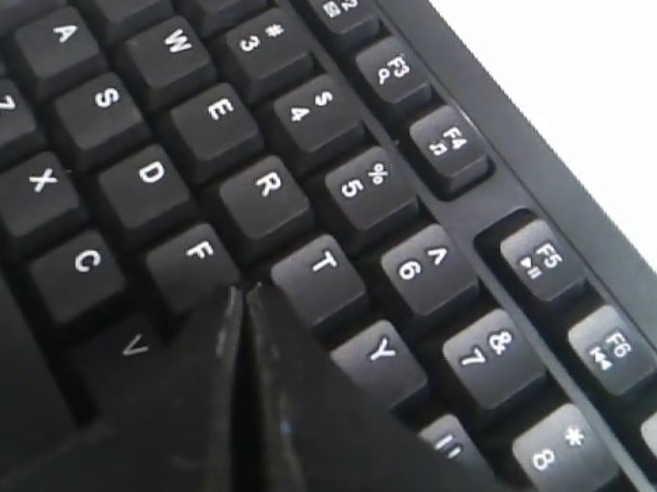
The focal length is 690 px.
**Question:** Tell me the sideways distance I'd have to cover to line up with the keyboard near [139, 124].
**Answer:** left by 0.8 inches

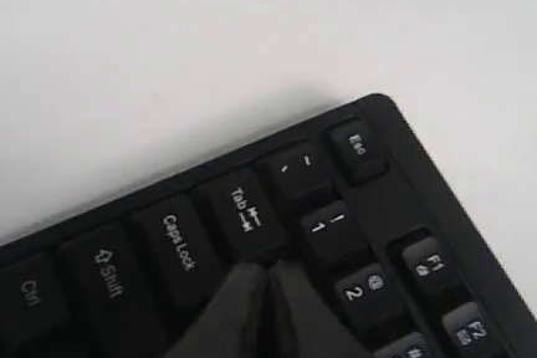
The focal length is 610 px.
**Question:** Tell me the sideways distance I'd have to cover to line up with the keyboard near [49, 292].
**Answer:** left by 2.1 inches

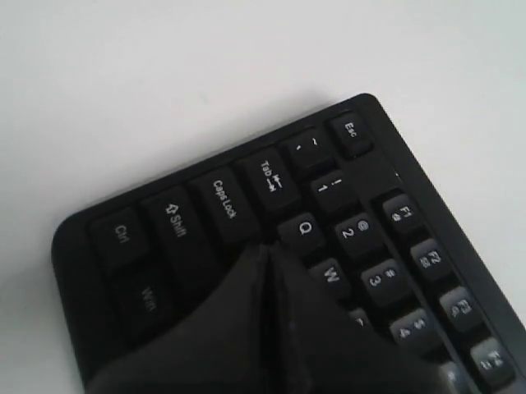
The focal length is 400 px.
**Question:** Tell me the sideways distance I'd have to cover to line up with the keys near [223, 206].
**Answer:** left by 0.6 inches

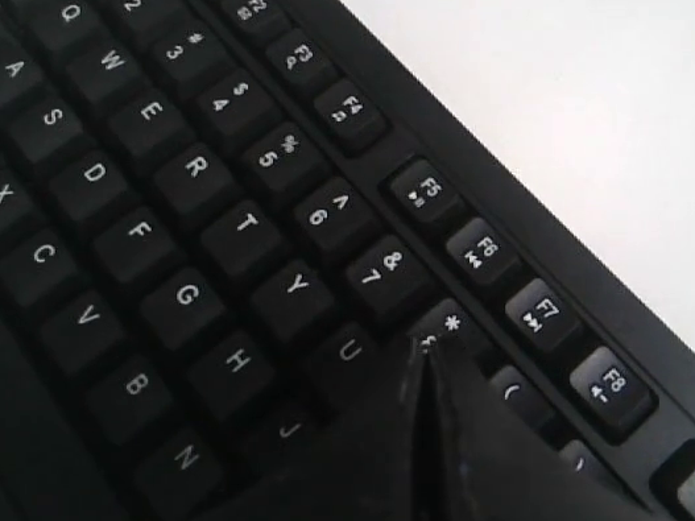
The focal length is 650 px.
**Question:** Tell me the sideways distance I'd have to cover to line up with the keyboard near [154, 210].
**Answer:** left by 2.4 inches

